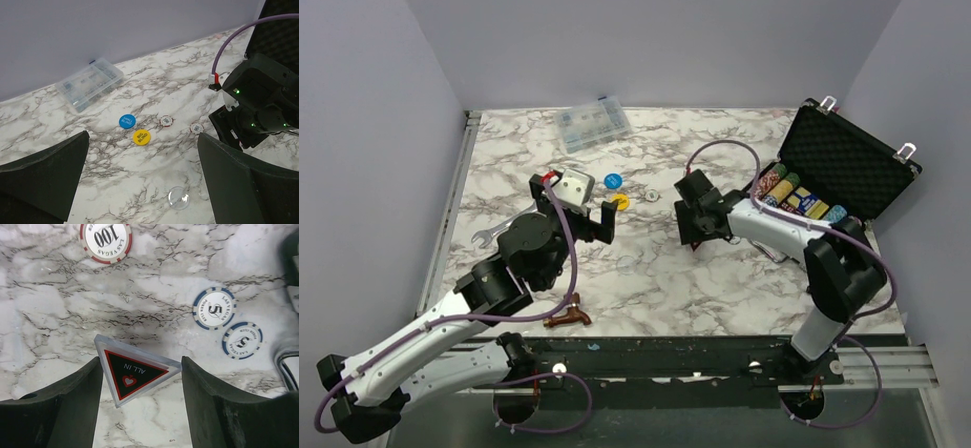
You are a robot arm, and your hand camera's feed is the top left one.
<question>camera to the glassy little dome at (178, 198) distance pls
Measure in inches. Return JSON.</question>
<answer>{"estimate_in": 16.4}</answer>
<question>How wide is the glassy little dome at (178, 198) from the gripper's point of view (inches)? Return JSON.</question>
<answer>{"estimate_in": 1.9}</answer>
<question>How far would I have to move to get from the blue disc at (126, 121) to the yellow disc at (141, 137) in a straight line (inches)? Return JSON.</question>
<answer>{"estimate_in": 2.8}</answer>
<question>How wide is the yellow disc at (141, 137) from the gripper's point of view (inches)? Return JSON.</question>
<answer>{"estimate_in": 2.0}</answer>
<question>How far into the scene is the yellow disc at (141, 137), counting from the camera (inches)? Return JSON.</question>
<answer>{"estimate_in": 20.3}</answer>
